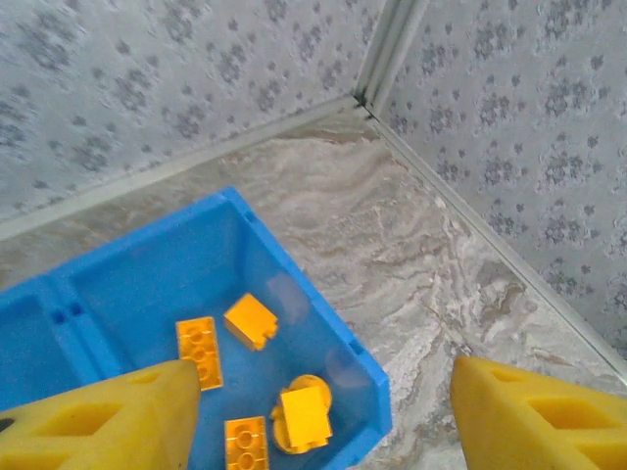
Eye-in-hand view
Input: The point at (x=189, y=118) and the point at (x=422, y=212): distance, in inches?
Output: Roughly 13 inches.
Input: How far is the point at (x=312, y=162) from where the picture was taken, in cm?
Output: 52 centimeters, roughly.
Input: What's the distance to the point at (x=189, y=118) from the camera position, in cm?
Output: Depth: 47 centimeters.
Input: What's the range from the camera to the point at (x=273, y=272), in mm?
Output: It's 327 millimeters away.
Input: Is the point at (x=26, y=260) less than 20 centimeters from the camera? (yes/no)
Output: No
